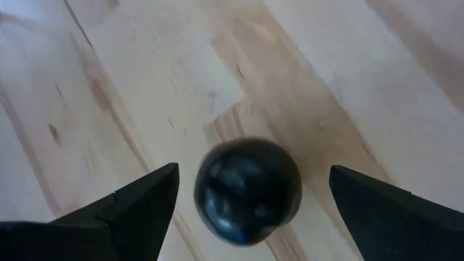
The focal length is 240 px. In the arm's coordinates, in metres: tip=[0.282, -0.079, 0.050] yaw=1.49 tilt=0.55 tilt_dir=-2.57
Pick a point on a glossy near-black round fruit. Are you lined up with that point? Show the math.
Glossy near-black round fruit: at (247, 193)
Where the gripper would land: (256, 173)
Gap right in the image ≈ -0.003 m
Gap up in the image ≈ -0.009 m
Image right, in the arm's axes = (cos(yaw), sin(yaw)) = (cos(1.49), sin(1.49)) = (0.081, 0.997)
Image up, in the arm's axes = (-sin(yaw), cos(yaw)) = (-0.997, 0.081)
Move = gap right × image right + gap up × image up = -0.003 × (0.081, 0.997) + (-0.009) × (-0.997, 0.081) = (0.009, -0.004) m
New position = tip + move = (0.282, -0.079) + (0.009, -0.004) = (0.291, -0.083) m
Distance to move = √(0.009² + (-0.004)²) = 0.010 m
Lined up (within 0.02 m)? 0.010 < 0.02, so yes
